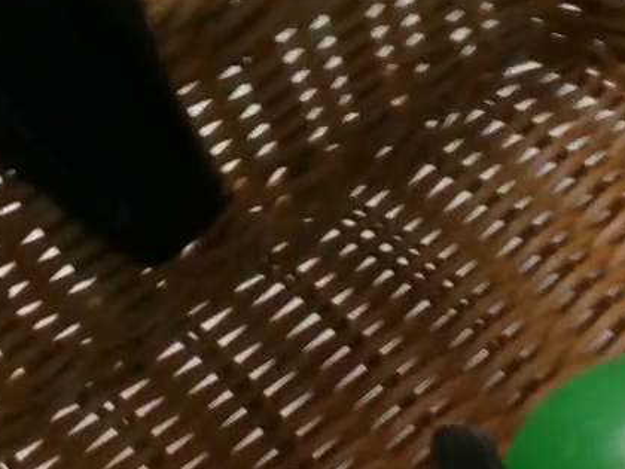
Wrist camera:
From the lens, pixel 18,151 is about sixteen centimetres away.
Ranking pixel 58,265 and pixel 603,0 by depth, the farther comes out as pixel 603,0.
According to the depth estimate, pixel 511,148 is twenty-five centimetres from the camera.
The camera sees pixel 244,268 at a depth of twenty-three centimetres.
